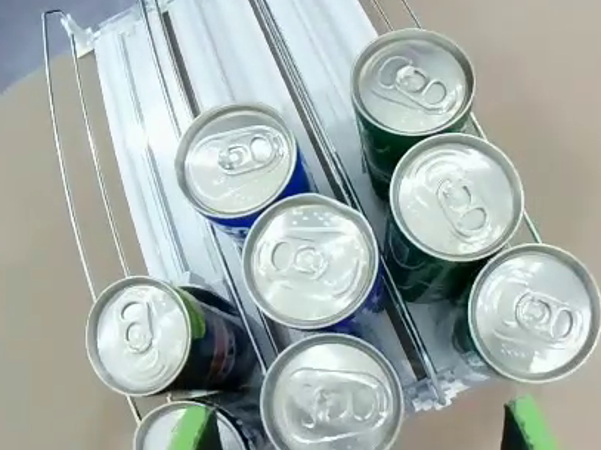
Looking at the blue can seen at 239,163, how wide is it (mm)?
Probably around 49 millimetres.

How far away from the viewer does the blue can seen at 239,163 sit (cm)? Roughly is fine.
It's about 21 centimetres away.

